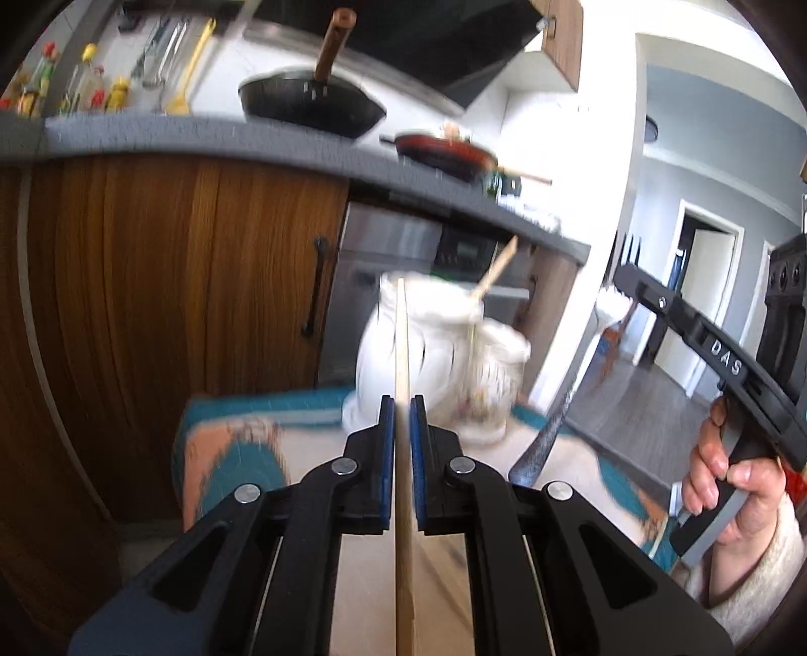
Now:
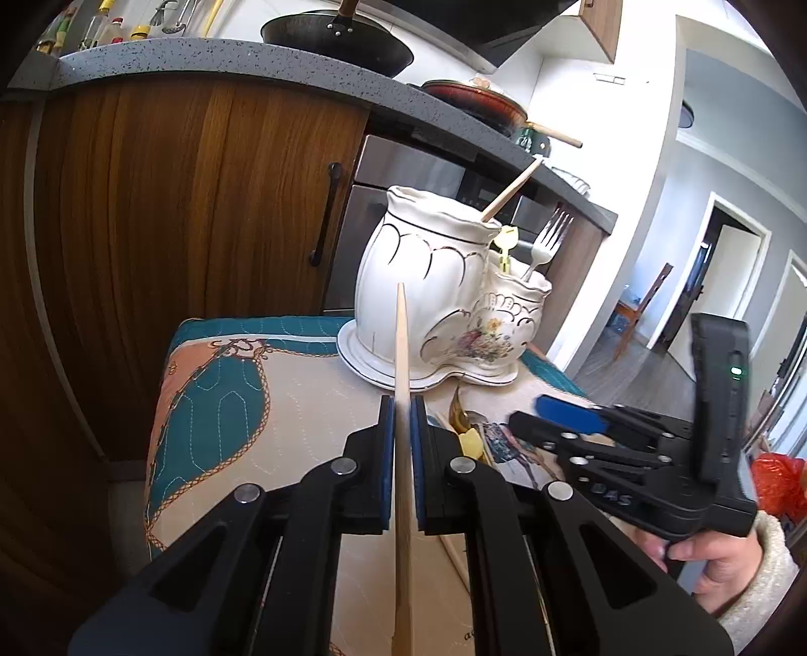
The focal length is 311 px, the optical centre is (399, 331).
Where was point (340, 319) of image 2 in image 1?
[340, 392]
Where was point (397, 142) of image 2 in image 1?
[377, 206]
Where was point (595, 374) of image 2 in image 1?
[583, 398]
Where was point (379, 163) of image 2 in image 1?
[361, 230]
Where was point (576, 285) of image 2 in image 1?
[556, 319]
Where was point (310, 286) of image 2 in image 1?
[304, 354]
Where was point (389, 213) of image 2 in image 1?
[383, 304]
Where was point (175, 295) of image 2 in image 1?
[176, 370]
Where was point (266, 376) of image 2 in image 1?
[282, 457]
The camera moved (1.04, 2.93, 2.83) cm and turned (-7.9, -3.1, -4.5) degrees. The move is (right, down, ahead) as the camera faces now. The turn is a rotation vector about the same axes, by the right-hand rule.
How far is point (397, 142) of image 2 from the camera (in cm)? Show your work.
Match in image 1: (377, 206)
Lens distortion: too large to triangulate
Depth ≈ 40.2 cm
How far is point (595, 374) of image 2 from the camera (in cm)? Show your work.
Match in image 1: (583, 398)
Lens distortion: too large to triangulate
Depth ≈ 171.2 cm
